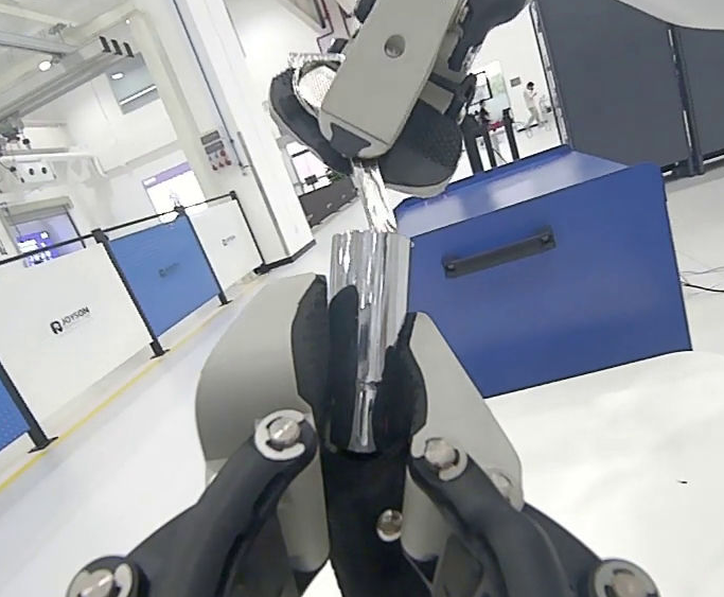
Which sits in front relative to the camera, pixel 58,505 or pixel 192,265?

pixel 58,505

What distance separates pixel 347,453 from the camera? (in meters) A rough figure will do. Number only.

0.1

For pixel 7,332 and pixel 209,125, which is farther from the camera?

pixel 209,125

